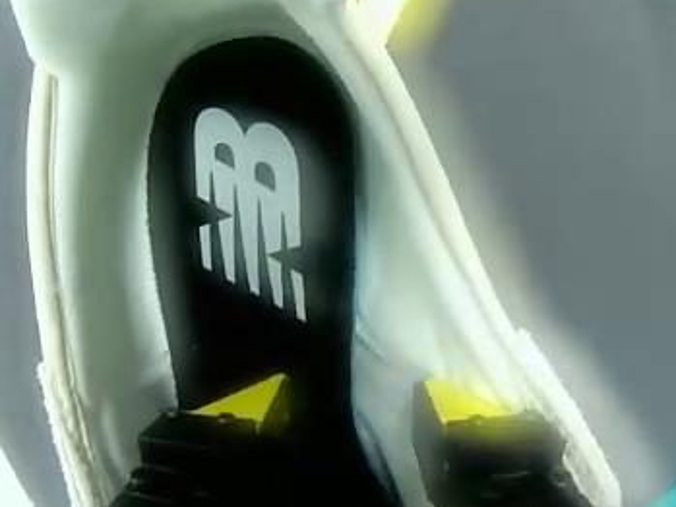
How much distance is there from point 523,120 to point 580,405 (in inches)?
5.67

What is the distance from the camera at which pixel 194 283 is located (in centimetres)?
11.2

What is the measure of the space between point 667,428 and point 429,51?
26.9 cm

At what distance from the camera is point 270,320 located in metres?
0.12

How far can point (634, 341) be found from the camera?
17.0cm

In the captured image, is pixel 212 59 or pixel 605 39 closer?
pixel 212 59

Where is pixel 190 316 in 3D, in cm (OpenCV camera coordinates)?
(-4.3, 1.9, 11.3)

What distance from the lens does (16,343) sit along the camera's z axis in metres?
0.15

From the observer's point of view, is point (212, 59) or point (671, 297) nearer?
point (212, 59)

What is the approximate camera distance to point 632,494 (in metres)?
0.19

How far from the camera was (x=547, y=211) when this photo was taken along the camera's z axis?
6.13 inches

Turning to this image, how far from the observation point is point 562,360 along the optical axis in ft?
0.55

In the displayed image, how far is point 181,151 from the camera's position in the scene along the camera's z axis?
10.3cm

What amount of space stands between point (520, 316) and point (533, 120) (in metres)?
0.08

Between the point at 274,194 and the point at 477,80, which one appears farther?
the point at 477,80

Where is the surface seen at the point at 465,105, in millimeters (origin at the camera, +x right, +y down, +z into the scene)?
(50, -58, 147)

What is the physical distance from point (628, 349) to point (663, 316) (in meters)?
0.03

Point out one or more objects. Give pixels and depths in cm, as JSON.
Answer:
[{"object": "black insole", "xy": [248, 198], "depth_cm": 10.7}]
